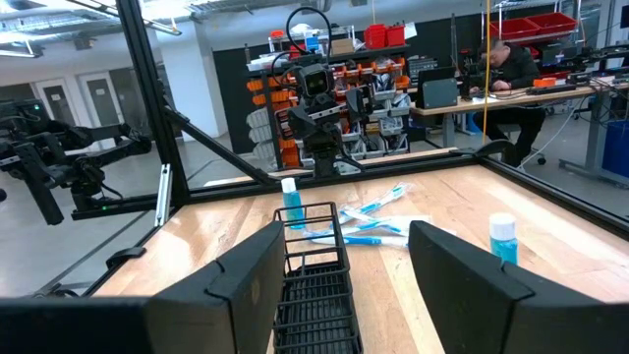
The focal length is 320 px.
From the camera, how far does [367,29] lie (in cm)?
220.2

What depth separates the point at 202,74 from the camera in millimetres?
4804

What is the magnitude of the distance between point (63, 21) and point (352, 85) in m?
4.31

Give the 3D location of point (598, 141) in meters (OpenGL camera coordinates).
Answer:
(2.223, 0.291, -2.475)

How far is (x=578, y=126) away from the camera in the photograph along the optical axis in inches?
148.84

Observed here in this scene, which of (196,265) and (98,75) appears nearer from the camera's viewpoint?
(196,265)

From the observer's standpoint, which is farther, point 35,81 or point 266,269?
point 35,81

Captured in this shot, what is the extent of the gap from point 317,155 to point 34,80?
18.583 feet

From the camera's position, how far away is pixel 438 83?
217.1cm

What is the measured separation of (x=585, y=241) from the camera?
39.8 cm

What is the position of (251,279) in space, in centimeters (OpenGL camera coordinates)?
(-1.4, -2.2, -6.8)

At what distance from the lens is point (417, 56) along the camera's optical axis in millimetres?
4585

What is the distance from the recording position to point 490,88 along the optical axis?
242.5cm

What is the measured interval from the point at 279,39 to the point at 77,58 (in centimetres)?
308.3

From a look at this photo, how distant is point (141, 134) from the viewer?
3.129 feet

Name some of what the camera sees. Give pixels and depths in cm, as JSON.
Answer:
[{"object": "table", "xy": [537, 97], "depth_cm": 213.4}]

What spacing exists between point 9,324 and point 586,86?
117.08 inches

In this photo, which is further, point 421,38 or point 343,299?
point 421,38
